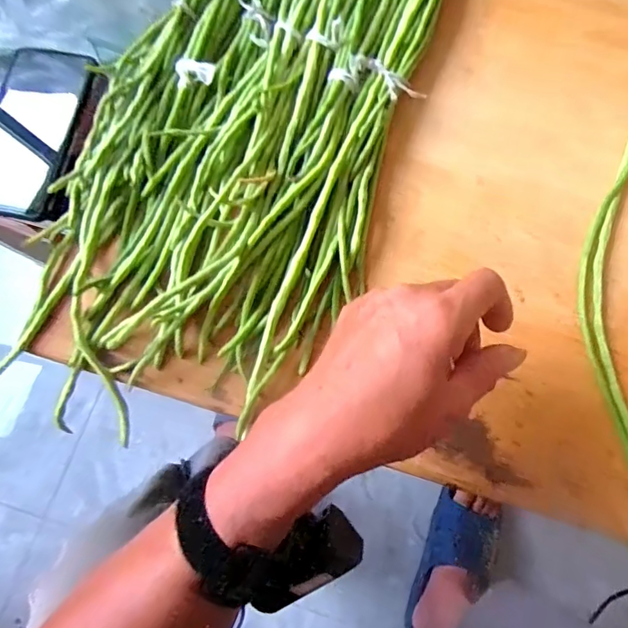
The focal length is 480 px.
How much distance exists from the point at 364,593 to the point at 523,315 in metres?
0.575

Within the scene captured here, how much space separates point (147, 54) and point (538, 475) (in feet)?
1.564

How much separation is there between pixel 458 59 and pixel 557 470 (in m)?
0.373

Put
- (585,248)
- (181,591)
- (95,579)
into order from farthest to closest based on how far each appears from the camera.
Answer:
(585,248), (95,579), (181,591)

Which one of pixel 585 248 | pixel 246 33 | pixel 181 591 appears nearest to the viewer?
pixel 181 591

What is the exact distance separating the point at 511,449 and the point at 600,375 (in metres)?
0.092

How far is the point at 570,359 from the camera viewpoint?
376 mm

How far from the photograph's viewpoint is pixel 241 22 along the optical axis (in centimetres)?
43.3

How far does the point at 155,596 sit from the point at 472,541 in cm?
60.6

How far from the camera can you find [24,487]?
0.815 m

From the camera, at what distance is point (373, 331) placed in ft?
0.853

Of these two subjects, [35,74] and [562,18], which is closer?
[562,18]

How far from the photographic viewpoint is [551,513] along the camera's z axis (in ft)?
1.166

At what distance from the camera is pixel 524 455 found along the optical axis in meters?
0.365

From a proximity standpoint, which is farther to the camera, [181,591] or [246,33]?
[246,33]

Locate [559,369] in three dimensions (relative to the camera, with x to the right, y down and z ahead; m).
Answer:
(0.199, 0.045, 0.375)

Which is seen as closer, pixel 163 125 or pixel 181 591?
pixel 181 591

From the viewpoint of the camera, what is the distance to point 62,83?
55.6 cm

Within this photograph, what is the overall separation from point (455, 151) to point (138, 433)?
715 millimetres

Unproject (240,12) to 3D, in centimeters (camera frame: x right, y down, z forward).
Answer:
(-6.6, -27.7, 43.9)

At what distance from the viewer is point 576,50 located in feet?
1.378

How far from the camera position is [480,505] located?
2.431ft

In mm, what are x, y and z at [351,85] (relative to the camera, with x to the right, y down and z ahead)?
(34, -200, 411)
